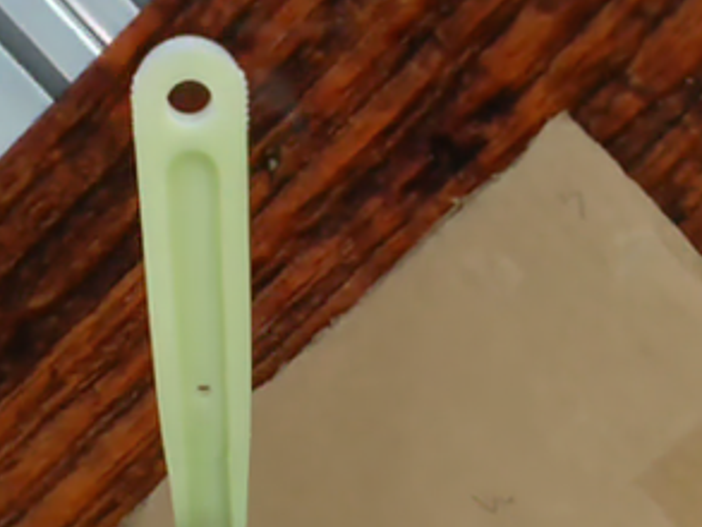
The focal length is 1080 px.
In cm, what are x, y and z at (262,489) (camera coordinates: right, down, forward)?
(-3.0, 7.8, 37.2)

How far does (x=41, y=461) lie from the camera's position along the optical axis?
363 mm

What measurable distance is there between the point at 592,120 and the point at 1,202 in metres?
0.194

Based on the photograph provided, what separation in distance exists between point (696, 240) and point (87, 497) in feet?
0.729

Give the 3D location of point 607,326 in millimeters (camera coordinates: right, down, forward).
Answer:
(84, 21, 372)

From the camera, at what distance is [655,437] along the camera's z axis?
1.246ft

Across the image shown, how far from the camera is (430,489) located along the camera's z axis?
0.377m

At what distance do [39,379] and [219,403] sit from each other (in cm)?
22.2

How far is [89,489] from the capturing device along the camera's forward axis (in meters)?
0.367

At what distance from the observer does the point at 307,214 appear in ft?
1.172

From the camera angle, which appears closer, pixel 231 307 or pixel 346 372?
pixel 231 307

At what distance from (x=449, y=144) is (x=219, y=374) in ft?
0.714

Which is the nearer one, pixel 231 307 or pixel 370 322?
pixel 231 307

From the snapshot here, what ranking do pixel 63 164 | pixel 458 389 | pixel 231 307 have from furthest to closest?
pixel 458 389 > pixel 63 164 > pixel 231 307

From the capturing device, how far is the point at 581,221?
0.363 meters

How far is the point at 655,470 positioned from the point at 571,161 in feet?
0.362

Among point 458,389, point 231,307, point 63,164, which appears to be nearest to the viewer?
point 231,307

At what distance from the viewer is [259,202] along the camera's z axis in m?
0.355

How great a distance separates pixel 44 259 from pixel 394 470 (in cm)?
13.9

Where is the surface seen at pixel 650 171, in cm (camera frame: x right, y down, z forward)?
(9.6, -3.0, 36.7)

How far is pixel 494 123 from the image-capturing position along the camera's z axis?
1.175 feet

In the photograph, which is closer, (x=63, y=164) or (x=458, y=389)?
(x=63, y=164)

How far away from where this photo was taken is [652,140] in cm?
36.5
